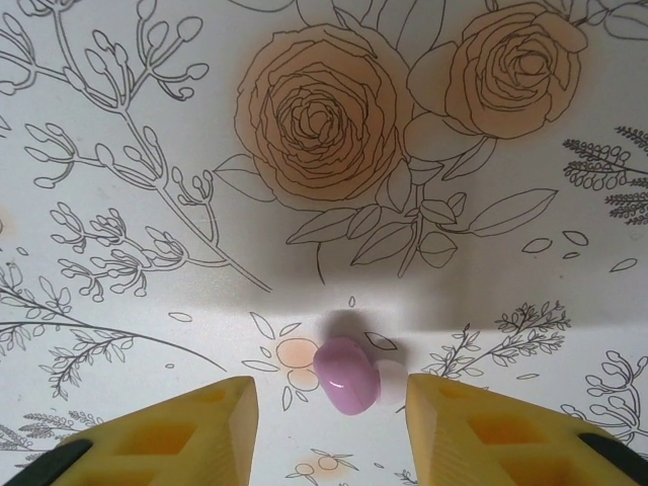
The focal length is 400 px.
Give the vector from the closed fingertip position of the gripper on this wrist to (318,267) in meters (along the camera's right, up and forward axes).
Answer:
(-0.003, 0.029, 0.010)

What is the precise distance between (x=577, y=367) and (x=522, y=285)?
0.103 ft

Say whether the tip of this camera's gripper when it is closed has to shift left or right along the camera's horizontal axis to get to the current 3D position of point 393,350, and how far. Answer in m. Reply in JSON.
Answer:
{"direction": "right", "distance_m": 0.018}

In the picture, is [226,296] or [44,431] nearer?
[226,296]

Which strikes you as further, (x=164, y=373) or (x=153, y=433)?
(x=164, y=373)

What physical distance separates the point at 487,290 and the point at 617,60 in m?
0.06

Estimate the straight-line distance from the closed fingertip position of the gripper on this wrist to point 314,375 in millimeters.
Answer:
25

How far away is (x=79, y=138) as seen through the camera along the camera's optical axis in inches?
3.77

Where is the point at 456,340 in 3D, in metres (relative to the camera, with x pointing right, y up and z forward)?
(0.035, -0.027, 0.108)

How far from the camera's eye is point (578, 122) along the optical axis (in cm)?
8.3

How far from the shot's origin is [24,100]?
9.4cm

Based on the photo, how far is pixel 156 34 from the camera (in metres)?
0.09

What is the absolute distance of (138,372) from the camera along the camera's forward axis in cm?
12.5

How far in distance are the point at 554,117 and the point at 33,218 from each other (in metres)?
0.13

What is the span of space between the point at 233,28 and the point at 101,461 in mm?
83

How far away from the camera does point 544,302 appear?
0.10m

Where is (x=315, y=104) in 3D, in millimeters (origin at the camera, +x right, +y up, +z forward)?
(-3, 30, 87)

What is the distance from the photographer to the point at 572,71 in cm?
8.0

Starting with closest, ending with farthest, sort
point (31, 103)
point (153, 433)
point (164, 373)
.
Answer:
point (153, 433)
point (31, 103)
point (164, 373)

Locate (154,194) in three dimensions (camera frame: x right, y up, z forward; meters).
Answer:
(-0.044, 0.012, 0.100)

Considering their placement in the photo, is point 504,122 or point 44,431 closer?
point 504,122

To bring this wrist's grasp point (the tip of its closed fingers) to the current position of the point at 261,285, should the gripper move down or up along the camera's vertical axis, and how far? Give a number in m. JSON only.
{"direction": "up", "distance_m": 0.024}

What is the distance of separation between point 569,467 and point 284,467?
0.10 metres

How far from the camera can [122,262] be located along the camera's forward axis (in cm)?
10.9

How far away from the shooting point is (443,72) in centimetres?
8.2

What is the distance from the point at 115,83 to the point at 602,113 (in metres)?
0.11

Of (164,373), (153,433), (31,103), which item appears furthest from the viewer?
(164,373)
